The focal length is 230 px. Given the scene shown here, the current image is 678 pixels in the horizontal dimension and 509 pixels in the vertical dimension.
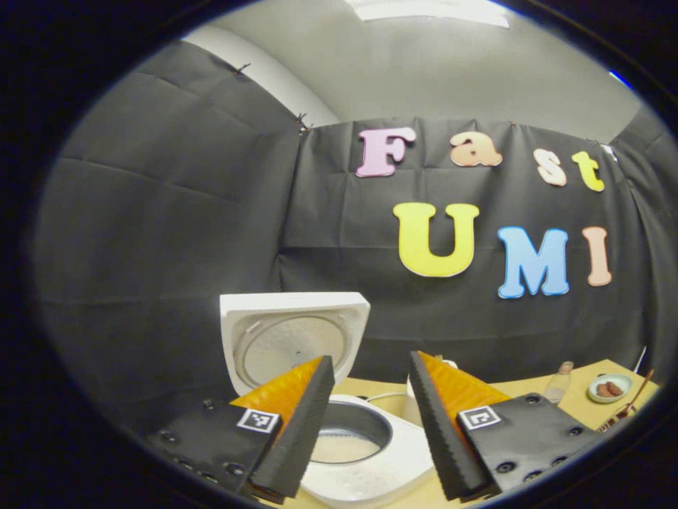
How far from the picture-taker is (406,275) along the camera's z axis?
80.5 centimetres

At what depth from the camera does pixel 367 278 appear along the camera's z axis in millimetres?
853

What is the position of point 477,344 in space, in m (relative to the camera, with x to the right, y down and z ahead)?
(0.501, 0.384, 0.655)

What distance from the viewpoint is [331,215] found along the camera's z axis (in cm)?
99.1

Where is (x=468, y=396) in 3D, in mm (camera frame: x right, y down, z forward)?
(60, 80, 76)

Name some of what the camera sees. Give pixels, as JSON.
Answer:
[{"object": "wooden table", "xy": [539, 386]}, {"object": "white rice cooker", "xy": [370, 466]}, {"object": "inner pot", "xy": [359, 434]}]

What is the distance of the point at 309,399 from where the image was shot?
0.09 m

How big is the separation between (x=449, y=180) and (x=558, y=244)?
583 millimetres

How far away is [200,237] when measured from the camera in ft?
2.25

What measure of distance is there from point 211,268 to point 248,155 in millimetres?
575

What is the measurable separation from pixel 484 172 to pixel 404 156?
390mm

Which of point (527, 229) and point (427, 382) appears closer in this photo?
point (427, 382)

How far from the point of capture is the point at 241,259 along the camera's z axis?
2.775ft

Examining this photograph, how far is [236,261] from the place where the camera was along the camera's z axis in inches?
32.46

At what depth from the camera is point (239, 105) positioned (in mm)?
753

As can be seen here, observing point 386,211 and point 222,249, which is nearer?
point 222,249

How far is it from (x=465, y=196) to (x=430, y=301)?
50.5cm
